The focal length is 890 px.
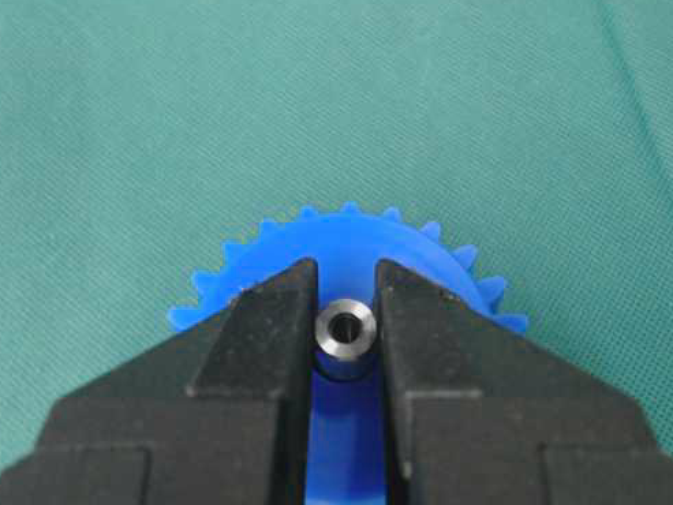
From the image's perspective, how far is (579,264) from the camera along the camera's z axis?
0.729ft

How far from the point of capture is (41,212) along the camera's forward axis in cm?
23.4

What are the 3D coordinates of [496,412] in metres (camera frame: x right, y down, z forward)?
(0.017, 0.017, 0.093)

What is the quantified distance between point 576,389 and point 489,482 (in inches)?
0.87

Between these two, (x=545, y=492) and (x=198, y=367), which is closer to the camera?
(x=545, y=492)

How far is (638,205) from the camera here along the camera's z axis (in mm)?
229

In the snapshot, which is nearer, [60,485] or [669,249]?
[60,485]

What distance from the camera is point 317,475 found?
0.504 ft

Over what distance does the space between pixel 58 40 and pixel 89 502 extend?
0.21 metres

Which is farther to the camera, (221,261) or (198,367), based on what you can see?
(221,261)

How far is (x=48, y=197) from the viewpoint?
0.23m

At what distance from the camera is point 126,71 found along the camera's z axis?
0.25 m

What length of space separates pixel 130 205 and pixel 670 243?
139mm

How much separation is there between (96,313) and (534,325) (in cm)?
10.8

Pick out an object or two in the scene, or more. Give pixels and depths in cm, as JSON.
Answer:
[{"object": "blue gear", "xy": [351, 236], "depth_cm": 17.4}, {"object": "shaft", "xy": [347, 332], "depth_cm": 14.4}]

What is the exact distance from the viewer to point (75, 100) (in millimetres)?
249

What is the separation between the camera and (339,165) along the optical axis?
237 mm

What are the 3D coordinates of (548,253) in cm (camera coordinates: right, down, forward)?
(5.3, 0.0, 22.4)
